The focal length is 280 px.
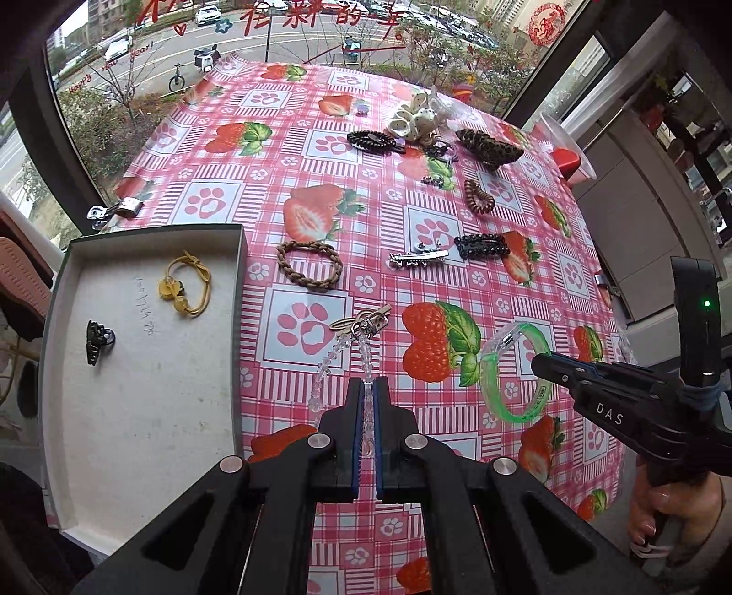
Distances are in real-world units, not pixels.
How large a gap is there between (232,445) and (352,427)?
149 mm

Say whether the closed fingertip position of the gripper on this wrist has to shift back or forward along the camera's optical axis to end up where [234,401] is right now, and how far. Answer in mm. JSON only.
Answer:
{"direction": "forward", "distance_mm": 40}

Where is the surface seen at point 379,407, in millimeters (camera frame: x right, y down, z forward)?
(4, 35, 100)

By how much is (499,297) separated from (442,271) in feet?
0.25

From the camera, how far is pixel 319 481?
6.6cm

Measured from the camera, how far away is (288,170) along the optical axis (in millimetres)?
286

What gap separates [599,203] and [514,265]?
1.62m

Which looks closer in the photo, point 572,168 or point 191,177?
point 191,177

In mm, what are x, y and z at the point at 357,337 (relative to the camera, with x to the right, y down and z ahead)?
(-9, 21, 238)

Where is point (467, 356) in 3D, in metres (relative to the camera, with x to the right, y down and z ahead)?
(0.095, 0.042, 0.259)

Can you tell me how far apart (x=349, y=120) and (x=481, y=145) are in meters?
0.20

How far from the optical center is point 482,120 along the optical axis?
1.538ft

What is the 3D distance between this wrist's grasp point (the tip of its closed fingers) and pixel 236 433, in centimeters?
10.5

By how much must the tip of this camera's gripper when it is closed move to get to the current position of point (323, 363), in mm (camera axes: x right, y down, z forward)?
(-36, 6, 93)

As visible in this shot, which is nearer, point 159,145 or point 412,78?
point 159,145

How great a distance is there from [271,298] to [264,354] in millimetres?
49

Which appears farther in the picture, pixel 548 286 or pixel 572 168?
pixel 572 168

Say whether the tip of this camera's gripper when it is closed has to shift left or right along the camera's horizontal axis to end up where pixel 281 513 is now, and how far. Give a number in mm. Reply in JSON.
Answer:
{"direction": "left", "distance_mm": 19}

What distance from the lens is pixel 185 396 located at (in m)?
0.18

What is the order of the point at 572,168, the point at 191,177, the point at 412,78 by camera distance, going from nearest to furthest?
the point at 191,177
the point at 572,168
the point at 412,78

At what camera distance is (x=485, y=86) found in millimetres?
803

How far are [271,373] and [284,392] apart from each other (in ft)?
0.06

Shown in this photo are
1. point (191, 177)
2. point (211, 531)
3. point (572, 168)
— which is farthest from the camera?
point (572, 168)

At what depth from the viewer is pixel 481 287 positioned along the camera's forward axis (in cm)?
29.3

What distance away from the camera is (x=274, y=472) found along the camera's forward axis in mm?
63

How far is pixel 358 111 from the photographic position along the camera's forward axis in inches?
14.28

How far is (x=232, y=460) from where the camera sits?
6.4 cm
